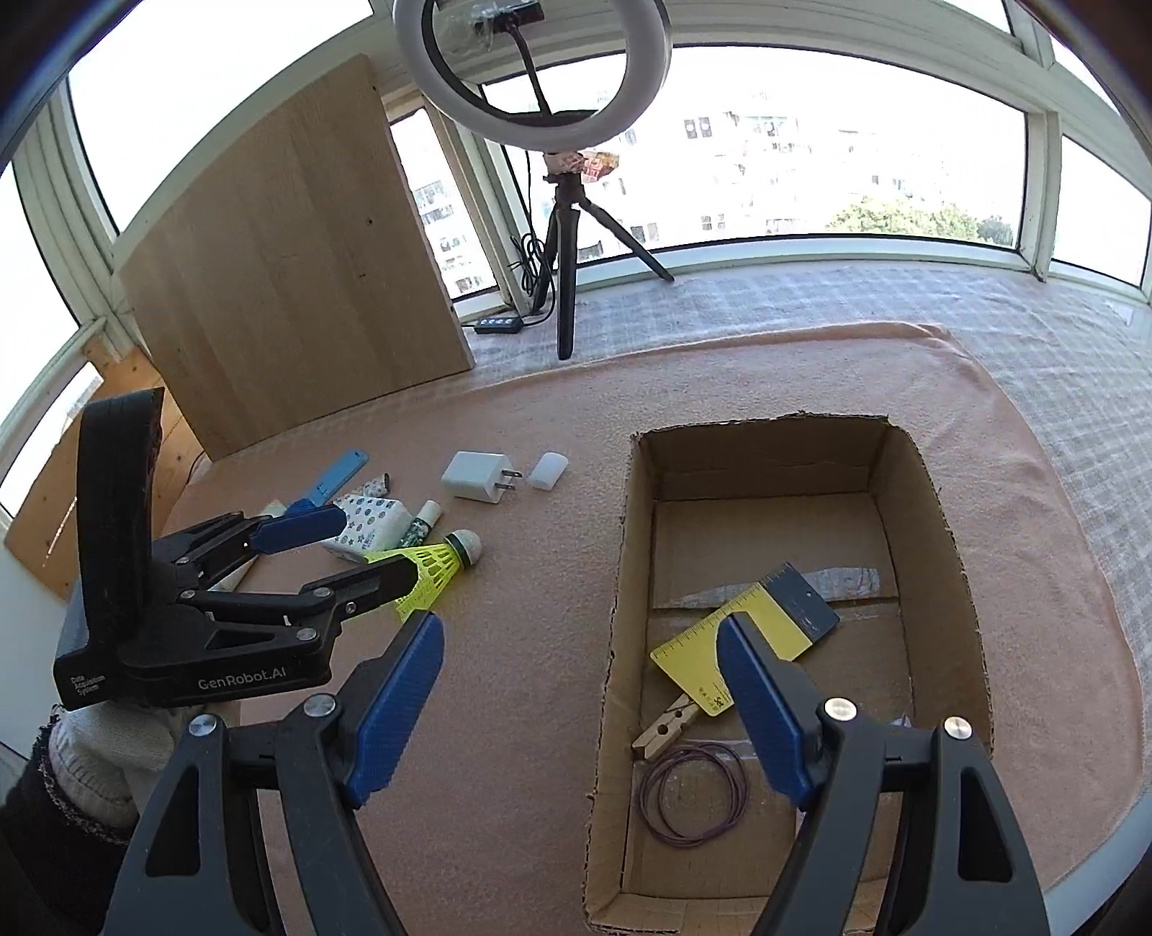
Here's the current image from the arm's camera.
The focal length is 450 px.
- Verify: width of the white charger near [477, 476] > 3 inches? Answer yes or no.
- No.
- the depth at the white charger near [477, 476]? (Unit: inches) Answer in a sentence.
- It's about 13 inches away.
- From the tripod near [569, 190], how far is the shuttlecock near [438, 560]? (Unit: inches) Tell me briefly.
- 15 inches
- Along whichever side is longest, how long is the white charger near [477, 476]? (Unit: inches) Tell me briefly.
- Looks like 2 inches.
